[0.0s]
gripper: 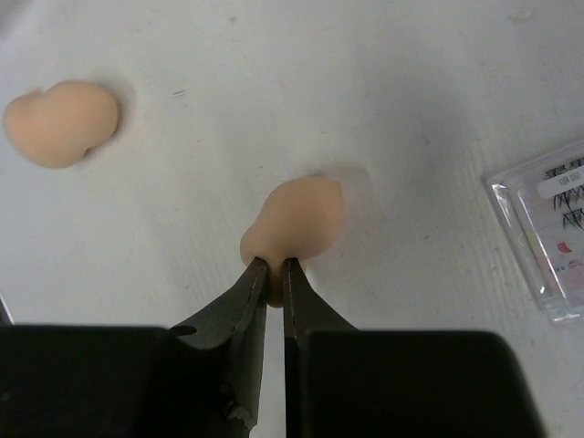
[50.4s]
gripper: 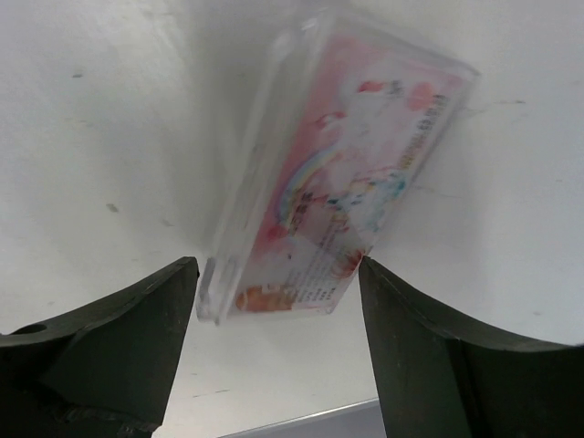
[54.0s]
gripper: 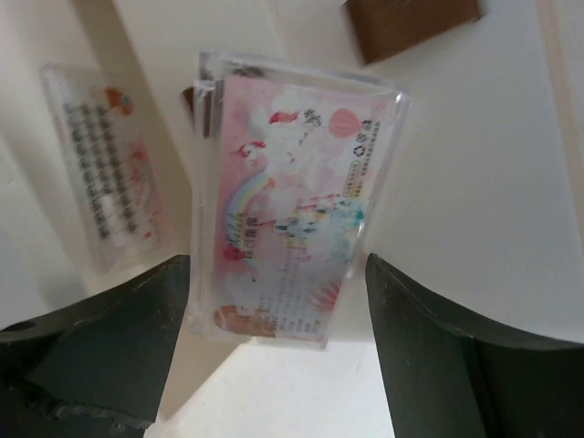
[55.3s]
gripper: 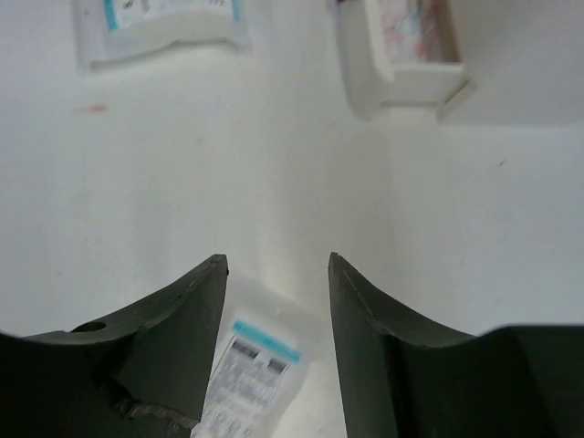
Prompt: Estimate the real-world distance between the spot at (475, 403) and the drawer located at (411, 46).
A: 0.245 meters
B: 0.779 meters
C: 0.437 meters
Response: C

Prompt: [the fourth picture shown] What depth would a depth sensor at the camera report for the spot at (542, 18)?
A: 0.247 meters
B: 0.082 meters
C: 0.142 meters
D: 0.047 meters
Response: A

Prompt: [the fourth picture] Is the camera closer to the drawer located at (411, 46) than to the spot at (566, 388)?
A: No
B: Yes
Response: A

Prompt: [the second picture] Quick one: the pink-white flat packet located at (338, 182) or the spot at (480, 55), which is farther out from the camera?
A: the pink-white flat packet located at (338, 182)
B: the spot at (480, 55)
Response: A

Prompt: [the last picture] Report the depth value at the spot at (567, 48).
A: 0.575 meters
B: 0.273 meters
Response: B

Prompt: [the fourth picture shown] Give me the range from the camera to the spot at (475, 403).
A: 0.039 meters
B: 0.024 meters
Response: A

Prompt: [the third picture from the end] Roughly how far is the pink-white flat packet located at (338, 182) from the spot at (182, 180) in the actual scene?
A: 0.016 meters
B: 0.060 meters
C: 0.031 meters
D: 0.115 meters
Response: B

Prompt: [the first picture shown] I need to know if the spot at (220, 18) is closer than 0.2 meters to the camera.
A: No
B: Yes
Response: B

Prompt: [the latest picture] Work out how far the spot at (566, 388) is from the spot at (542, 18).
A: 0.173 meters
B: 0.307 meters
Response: B

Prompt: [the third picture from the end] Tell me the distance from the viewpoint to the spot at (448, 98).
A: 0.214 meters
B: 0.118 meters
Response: B

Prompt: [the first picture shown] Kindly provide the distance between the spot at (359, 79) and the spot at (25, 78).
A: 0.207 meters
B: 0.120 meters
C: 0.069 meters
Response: A

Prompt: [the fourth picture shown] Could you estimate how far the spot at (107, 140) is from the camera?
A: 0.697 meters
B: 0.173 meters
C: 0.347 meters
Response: C

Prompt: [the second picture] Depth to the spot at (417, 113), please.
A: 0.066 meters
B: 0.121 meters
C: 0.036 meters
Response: B

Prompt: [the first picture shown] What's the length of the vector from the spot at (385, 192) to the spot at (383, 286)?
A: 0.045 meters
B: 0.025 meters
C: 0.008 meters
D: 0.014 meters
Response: A

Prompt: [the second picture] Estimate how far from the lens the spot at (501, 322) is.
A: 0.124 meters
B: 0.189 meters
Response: B

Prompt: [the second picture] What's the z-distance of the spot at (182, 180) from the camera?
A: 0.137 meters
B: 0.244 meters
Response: A

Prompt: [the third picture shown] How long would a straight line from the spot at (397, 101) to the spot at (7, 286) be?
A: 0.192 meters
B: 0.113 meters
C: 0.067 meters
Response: A

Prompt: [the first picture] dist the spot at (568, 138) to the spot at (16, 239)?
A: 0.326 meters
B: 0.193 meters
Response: A

